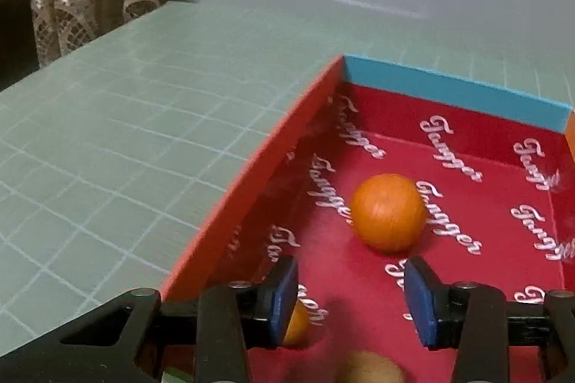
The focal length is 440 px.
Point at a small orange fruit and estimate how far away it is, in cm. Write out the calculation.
Pixel: (386, 206)
Opposite edges: (382, 174), (394, 252)
Size in the image = √((394 - 382)² + (252 - 174)²) = 79 px
Physical size ≈ 3.9 cm
Depth = focal length × physical size / size in the image = 440 × 3.9 / 79 = 21.7 cm
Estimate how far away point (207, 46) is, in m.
0.43
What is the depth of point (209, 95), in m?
0.35
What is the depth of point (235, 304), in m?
0.09
